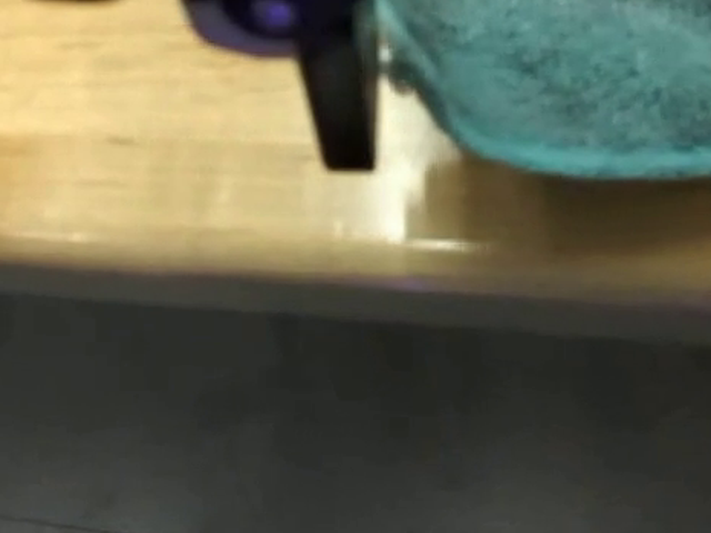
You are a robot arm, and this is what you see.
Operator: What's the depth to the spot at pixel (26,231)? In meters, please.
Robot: Roughly 0.202 m.
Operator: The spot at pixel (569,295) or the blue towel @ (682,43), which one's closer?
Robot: The closer one is the blue towel @ (682,43).
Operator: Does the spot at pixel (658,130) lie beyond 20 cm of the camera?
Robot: nope
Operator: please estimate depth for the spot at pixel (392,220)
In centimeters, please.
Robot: 18.5 cm.
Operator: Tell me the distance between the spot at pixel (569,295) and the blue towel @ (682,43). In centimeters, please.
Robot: It's about 4.5 cm.
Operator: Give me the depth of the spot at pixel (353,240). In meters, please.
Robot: Depth: 0.186 m.
